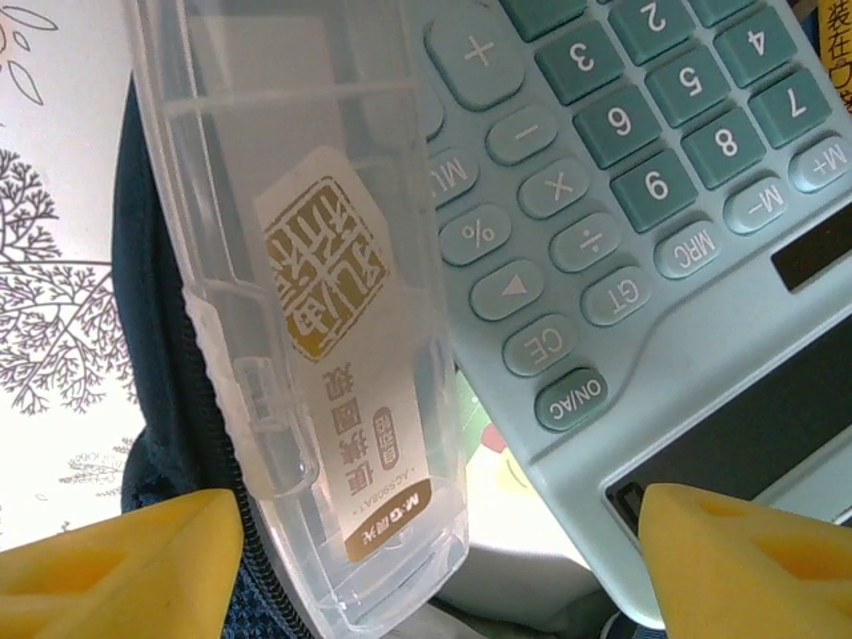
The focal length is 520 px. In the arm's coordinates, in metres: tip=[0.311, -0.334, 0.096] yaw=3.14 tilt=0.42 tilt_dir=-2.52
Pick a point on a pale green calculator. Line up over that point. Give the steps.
Pale green calculator: at (639, 200)
Spot straight below the gripper: (414, 470)
Gap right in the image: about 0.057 m
Gap up in the image: about 0.054 m
Image right, in the arm's axes = (cos(yaw), sin(yaw)) = (cos(3.14), sin(3.14)) = (-1.000, 0.002)
Image up, in the arm's axes = (-sin(yaw), cos(yaw)) = (-0.002, -1.000)
Move = gap right * image right + gap up * image up = 0.057 * (-1.000, 0.002) + 0.054 * (-0.002, -1.000) = (-0.057, -0.054) m
Goal = tip + move = (0.311, -0.334) + (-0.057, -0.054) = (0.254, -0.388) m
Length of the move = sqrt((-0.057)^2 + (-0.054)^2) = 0.079 m
Lined up already (within 0.02 m)? 0.079 >= 0.02, so no
